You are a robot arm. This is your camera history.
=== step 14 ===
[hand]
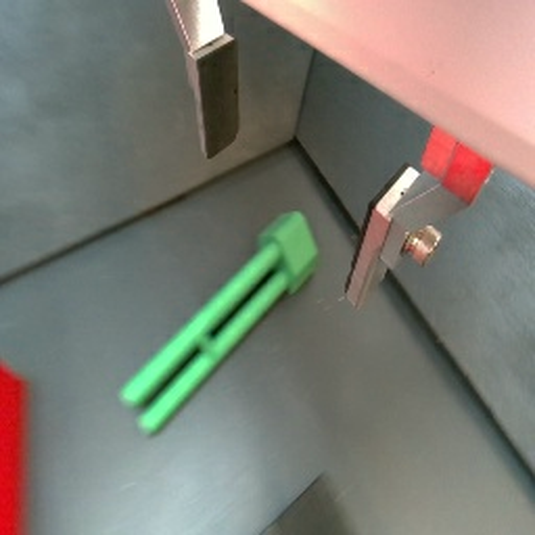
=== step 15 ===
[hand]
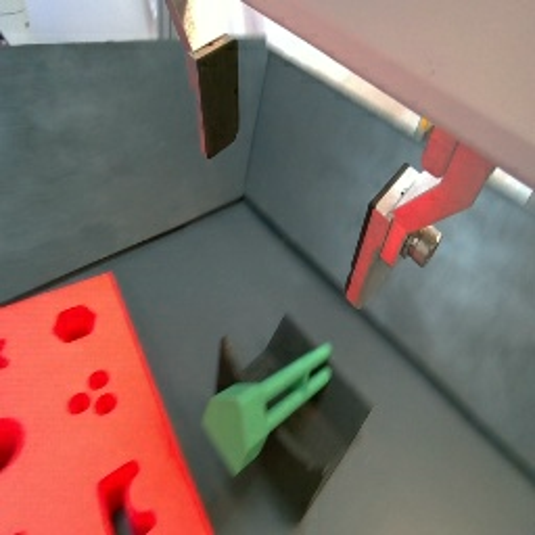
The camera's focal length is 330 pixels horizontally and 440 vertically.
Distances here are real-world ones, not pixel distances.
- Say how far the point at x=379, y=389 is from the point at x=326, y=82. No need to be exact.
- My estimate is 15 inches.
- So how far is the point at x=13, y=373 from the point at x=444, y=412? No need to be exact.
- It's about 17 inches.
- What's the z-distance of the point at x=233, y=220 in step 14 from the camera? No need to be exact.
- I'd estimate 11 inches.
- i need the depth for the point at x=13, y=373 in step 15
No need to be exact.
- Roughly 10 inches.
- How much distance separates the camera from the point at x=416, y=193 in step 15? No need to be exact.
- The camera is 4 inches from the point at x=416, y=193 in step 15.
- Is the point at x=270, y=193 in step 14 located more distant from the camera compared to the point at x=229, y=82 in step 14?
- Yes
